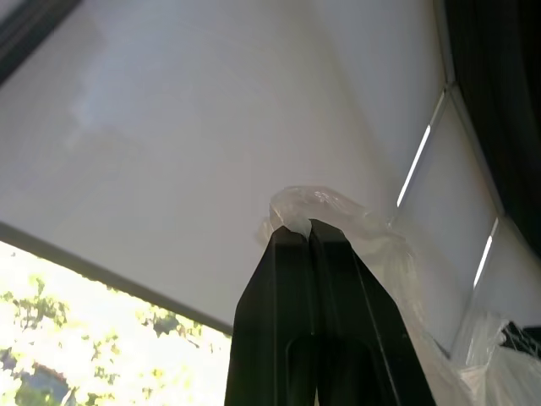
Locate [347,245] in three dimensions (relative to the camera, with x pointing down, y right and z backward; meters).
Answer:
(0.010, 0.019, -0.082)

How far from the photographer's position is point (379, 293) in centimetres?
6.9

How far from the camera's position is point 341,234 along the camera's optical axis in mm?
87

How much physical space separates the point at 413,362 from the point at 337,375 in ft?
0.05

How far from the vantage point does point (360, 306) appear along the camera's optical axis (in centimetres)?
6.5

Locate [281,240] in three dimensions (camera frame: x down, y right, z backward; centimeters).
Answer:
(0.9, 0.3, -8.4)

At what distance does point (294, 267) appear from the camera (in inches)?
2.91

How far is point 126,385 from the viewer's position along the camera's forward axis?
2.775 ft

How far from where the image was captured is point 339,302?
2.54 inches

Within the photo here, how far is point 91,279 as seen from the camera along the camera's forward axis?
76.2 cm

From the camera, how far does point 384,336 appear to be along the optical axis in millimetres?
61

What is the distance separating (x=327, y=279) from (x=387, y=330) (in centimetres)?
1.5

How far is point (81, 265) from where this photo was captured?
0.74 m

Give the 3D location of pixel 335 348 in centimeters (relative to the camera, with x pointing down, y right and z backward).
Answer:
(2.6, 1.2, -6.0)
